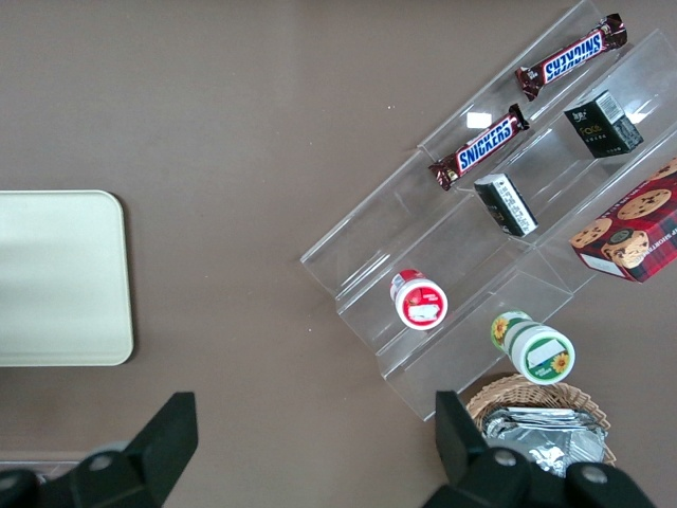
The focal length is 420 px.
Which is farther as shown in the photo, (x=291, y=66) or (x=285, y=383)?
(x=285, y=383)

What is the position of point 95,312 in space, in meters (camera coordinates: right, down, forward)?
(-0.363, 0.090, 0.616)

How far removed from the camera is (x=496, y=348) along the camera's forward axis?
52.1 centimetres

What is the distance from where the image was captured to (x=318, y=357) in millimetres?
623

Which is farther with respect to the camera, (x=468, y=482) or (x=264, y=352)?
(x=264, y=352)

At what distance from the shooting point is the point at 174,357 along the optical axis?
62.7cm

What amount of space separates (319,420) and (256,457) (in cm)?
11.6

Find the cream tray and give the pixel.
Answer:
[52,278]

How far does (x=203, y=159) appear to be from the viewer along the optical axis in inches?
22.98

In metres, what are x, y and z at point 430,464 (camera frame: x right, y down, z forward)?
(0.133, 0.334, 0.661)

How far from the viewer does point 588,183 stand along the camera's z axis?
0.570 m

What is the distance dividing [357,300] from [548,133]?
0.341 m

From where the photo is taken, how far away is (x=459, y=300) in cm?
59.6

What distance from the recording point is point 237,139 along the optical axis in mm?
579

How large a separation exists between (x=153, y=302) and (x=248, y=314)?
0.138 metres

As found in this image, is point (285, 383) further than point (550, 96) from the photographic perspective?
Yes

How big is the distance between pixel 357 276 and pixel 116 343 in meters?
0.367

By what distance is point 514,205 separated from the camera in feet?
1.417
